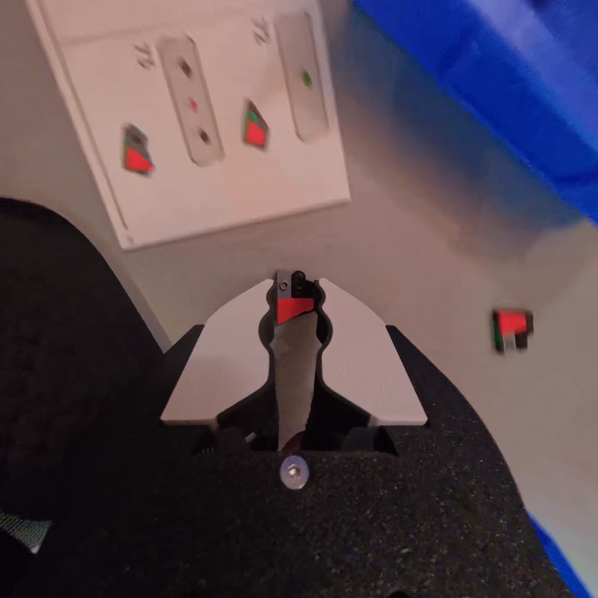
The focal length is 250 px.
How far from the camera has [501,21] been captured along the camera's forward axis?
82mm

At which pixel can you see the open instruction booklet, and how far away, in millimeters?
[200,194], 133 millimeters

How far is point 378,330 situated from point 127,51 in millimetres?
169

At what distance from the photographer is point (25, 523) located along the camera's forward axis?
0.531 ft

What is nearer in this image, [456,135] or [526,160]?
[526,160]

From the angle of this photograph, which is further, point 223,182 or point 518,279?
point 518,279

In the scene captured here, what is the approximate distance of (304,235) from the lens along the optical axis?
0.143 m

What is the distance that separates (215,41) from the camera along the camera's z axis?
4.69 inches

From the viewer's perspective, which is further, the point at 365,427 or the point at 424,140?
the point at 424,140

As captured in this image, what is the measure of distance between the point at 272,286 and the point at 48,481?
172 mm

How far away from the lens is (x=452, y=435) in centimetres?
6.0

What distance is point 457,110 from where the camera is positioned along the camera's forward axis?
0.442 ft

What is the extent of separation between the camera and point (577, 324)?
170 mm

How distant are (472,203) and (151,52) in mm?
183

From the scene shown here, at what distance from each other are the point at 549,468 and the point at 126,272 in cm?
33.3

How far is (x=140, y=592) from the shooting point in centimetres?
3.7

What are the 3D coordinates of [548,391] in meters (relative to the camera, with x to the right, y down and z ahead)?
(0.179, 0.067, 0.181)

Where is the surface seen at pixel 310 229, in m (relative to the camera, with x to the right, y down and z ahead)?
(0.007, -0.039, 0.143)
